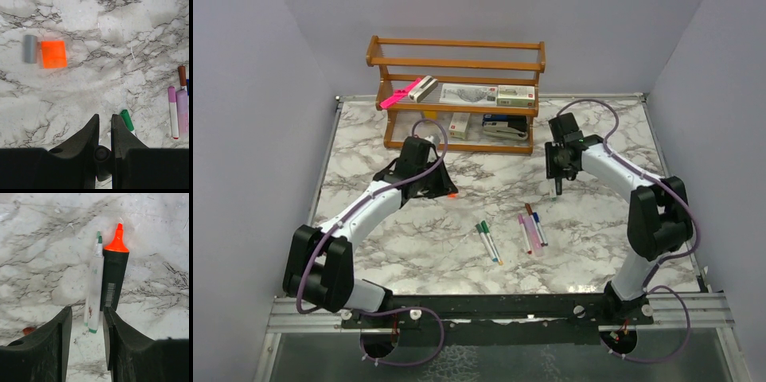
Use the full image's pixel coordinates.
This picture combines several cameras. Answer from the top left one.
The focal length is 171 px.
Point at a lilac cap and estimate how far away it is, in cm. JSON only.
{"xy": [171, 93], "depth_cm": 32.5}
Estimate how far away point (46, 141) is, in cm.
23.1
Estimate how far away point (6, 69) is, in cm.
18.6
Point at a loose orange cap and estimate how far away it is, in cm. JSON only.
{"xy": [53, 54], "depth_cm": 19.4}
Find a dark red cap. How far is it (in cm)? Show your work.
Location: (182, 74)
Opposite edges: (181, 65), (183, 86)
Size in the image = sqrt((183 - 181)^2 + (86 - 65)^2) = 21 px
Physical size: about 4.2 cm
Distance = focal length * physical size / size in the image = 171 * 4.2 / 21 = 34.2 cm
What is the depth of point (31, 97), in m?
0.207
